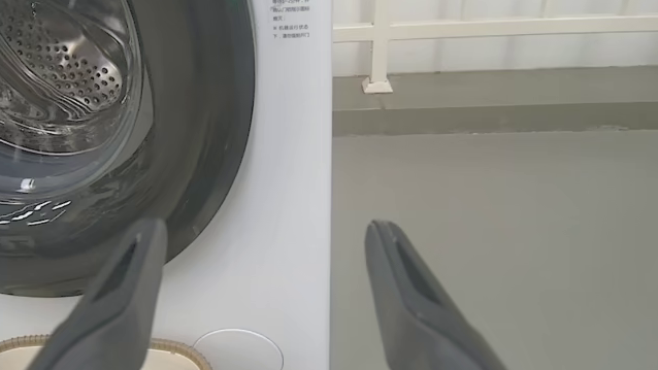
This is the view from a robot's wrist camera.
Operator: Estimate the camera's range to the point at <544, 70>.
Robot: 1434 mm
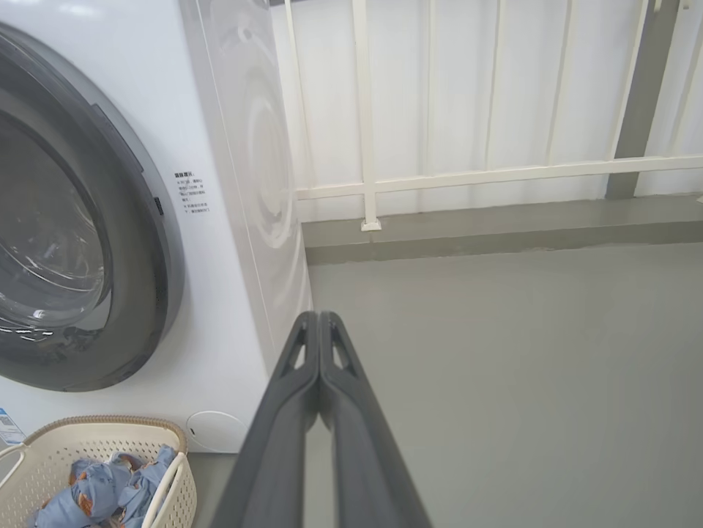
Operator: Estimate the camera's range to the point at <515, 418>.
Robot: 652 mm
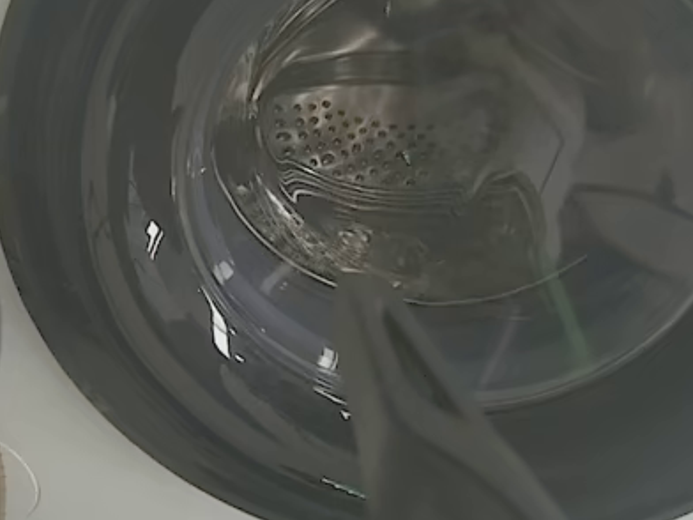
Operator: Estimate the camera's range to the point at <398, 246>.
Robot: 553 mm
